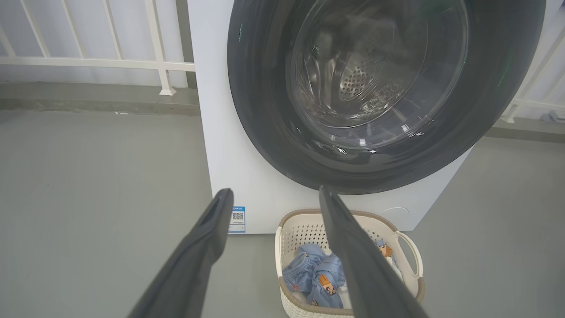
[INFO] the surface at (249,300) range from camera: 18.8 inches.
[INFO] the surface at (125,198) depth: 26.5 inches.
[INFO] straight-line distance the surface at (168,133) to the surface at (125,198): 15.6 inches.
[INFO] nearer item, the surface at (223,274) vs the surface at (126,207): The surface at (223,274).
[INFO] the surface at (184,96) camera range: 44.7 inches.
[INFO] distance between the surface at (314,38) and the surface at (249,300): 21.4 inches.
